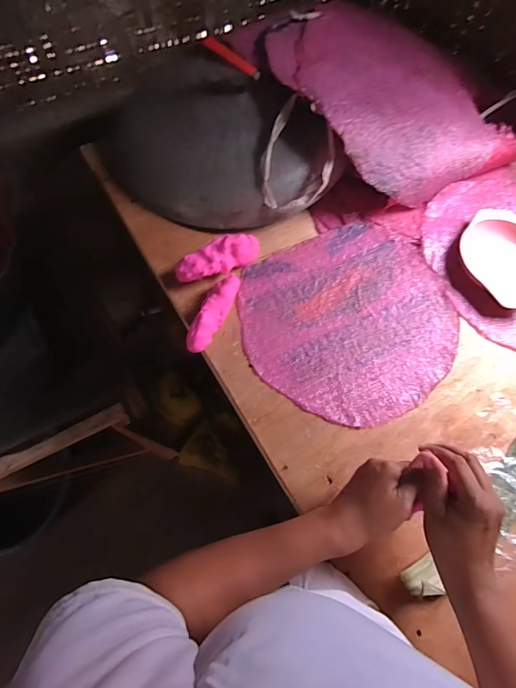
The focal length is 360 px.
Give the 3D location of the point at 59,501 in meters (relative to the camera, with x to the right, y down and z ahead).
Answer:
(-0.638, 0.506, 1.131)

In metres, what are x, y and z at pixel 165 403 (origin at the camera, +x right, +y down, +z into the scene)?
(-0.363, 0.230, 1.381)

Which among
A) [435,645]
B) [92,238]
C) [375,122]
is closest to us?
[435,645]

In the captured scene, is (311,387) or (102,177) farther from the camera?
(102,177)

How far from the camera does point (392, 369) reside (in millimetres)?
535

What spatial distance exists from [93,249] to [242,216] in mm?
923

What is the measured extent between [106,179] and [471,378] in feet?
2.317

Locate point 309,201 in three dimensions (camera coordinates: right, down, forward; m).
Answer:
(0.083, -0.234, 0.588)

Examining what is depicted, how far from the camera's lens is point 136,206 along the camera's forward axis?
0.618 m

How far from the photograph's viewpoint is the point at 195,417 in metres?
1.356

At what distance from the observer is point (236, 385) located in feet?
1.668

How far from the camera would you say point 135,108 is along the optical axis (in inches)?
24.75

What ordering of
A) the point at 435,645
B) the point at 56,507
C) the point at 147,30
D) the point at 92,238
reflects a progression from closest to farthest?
the point at 435,645 → the point at 147,30 → the point at 56,507 → the point at 92,238

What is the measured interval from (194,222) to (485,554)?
584 millimetres

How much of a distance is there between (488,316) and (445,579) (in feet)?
1.276

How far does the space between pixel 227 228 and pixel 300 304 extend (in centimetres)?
18.5

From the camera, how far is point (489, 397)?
527mm

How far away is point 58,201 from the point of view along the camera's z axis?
1.176 meters

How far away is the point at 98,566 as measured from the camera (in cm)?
113.2

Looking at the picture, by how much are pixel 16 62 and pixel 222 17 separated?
1.707ft

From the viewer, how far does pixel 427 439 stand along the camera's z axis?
49.3 centimetres

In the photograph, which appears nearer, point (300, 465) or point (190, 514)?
point (300, 465)
